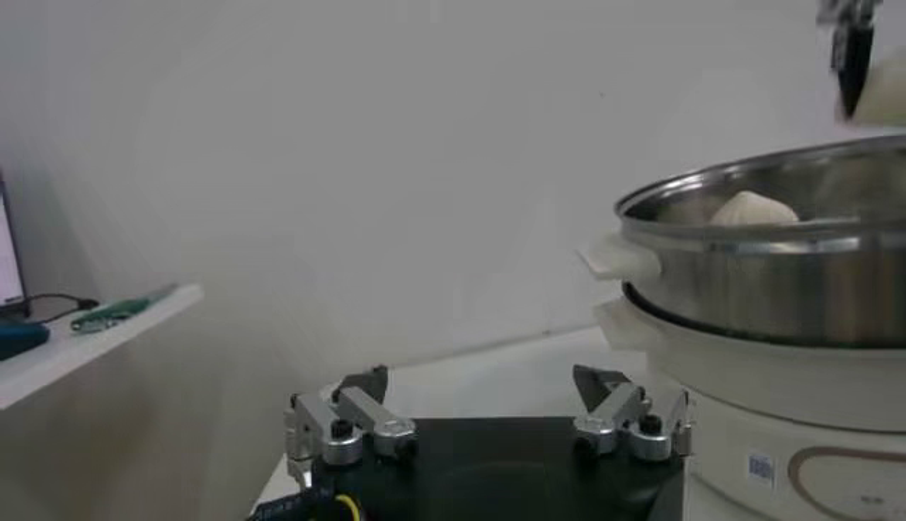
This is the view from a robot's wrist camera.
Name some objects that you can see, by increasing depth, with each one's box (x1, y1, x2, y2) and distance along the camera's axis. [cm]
1. stainless steel steamer basket: [580, 136, 906, 348]; 24.5 cm
2. white electric steamer pot: [580, 137, 906, 521]; 26.8 cm
3. dark blue object: [0, 324, 50, 361]; 41.9 cm
4. laptop: [0, 171, 30, 317]; 60.1 cm

